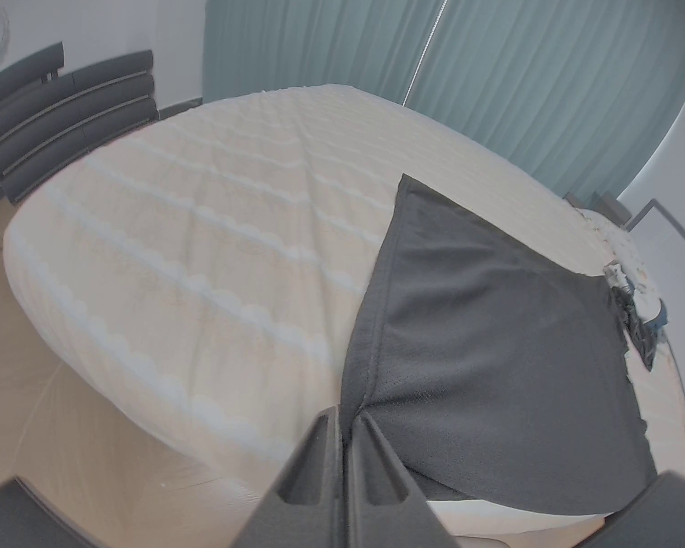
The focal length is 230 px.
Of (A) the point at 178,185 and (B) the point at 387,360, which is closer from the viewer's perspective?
(B) the point at 387,360

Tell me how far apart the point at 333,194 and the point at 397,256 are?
0.128 metres

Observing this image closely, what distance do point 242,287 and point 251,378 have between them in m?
0.074

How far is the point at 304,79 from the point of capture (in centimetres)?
140.8

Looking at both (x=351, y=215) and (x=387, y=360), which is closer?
(x=387, y=360)

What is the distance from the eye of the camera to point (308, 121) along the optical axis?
19.38 inches

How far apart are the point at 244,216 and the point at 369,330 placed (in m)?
0.173

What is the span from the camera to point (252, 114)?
0.449m

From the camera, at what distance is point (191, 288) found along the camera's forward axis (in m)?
0.167

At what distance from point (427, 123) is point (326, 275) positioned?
3.379ft

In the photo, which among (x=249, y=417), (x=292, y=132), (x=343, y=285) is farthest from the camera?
(x=292, y=132)

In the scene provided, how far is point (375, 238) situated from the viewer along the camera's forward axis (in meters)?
0.270

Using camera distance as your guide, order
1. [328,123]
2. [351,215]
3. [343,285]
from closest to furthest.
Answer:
[343,285] → [351,215] → [328,123]

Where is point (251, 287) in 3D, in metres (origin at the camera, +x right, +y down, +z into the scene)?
(-0.074, 0.010, 0.184)

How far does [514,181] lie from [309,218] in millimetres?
910

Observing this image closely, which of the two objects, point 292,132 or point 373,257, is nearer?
point 373,257

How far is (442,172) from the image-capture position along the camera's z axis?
498 millimetres

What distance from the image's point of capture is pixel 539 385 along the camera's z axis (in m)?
0.171

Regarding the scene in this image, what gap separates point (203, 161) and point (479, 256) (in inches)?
15.51

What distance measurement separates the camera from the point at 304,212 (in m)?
0.261

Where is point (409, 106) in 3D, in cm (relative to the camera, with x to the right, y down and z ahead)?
(42.7, -109.1, 132.4)

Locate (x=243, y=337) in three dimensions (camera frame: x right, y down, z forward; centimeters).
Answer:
(-7.1, 4.5, 15.7)

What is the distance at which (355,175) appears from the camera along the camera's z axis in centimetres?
35.9
